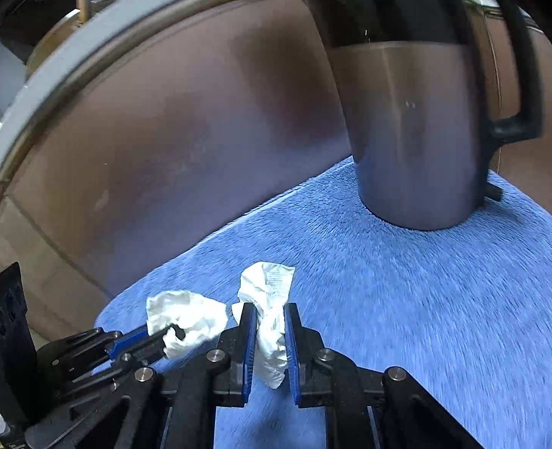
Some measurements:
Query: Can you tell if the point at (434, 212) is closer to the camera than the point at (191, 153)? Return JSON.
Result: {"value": true}
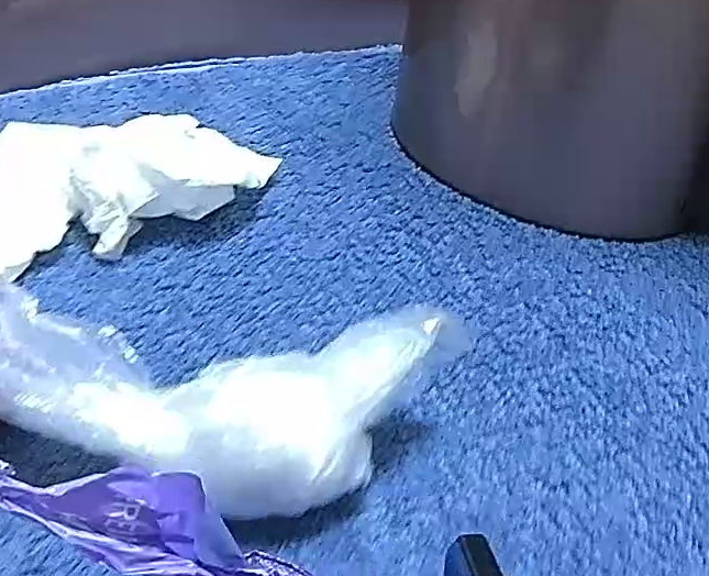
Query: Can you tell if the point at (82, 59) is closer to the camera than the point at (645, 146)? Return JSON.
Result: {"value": false}
